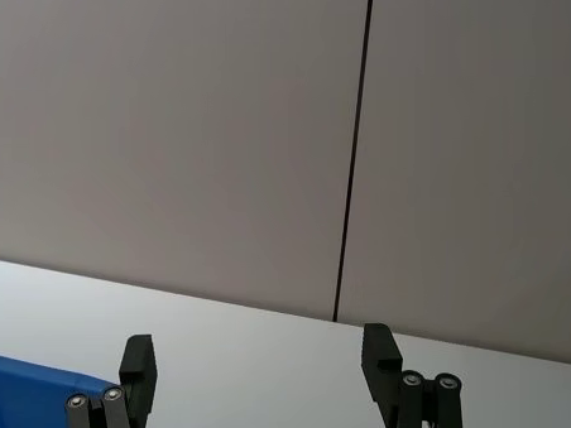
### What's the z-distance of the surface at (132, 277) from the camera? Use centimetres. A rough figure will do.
Close to 63 centimetres.

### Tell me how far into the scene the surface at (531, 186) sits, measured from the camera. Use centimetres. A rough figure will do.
Maybe 49 centimetres.

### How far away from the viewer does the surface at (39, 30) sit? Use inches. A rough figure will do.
Maybe 21 inches.

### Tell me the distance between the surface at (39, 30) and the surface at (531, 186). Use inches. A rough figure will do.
I get 21 inches.

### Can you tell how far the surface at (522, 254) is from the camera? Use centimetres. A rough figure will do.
It's 51 centimetres away.

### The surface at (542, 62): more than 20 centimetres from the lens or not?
yes

